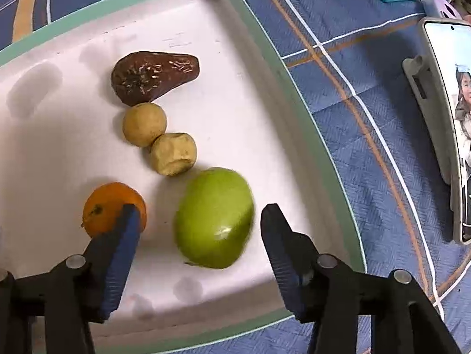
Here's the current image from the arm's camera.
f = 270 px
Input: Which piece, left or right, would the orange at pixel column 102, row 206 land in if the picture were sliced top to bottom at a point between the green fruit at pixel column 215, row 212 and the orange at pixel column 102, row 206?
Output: Left
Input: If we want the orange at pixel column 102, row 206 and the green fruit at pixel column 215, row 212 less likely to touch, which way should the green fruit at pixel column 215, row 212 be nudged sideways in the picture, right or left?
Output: Right
